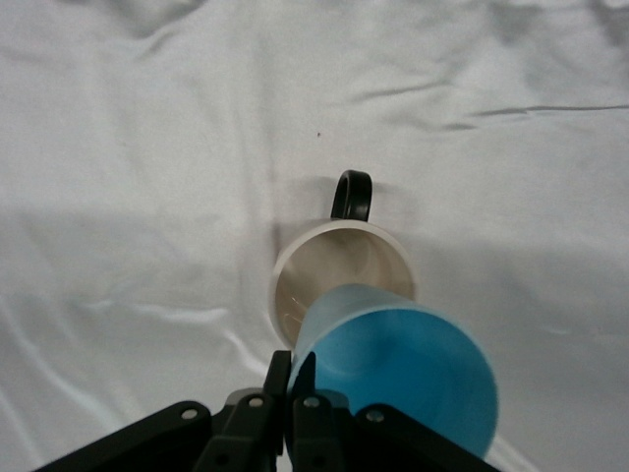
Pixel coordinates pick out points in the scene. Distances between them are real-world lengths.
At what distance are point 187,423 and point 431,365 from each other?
0.11 metres

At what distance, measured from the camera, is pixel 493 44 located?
30.5 centimetres

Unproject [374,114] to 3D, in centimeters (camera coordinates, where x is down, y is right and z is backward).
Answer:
(-10.0, 4.6, -30.4)

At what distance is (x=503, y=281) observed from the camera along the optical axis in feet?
1.08

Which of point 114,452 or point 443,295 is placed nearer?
point 114,452

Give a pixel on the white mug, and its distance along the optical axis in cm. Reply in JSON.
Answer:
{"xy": [339, 270], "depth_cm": 31.2}

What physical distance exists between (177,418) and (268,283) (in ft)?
0.65

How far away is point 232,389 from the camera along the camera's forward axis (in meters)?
0.32

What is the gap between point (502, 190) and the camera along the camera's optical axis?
321 millimetres

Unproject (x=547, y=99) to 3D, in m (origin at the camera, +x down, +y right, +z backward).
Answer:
(-0.117, 0.192, -0.315)

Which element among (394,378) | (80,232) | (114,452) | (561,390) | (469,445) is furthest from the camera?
(561,390)

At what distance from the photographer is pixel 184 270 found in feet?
1.00

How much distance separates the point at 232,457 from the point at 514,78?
0.34 metres

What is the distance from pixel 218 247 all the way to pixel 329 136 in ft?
0.41

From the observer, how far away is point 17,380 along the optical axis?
0.30 m

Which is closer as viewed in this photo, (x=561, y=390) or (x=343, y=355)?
(x=343, y=355)

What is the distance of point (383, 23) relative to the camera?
295mm

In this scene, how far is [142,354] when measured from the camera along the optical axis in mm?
312
